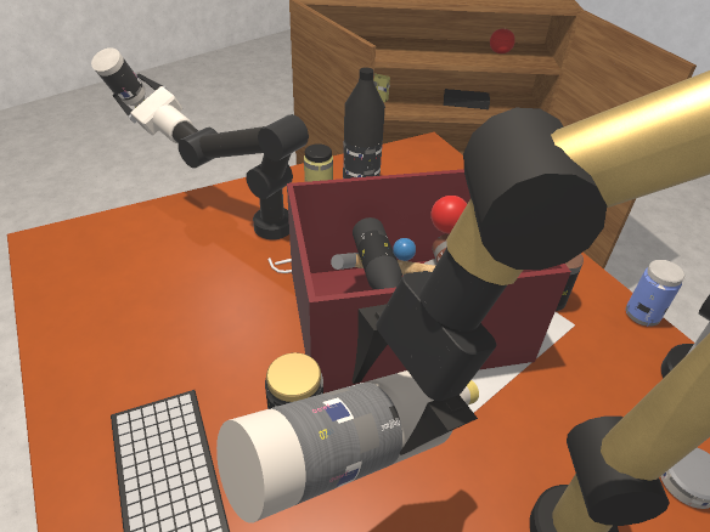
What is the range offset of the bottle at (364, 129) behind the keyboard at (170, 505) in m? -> 0.427 m
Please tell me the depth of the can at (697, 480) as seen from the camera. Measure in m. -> 0.793 m
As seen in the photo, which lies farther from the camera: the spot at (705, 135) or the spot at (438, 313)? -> the spot at (438, 313)
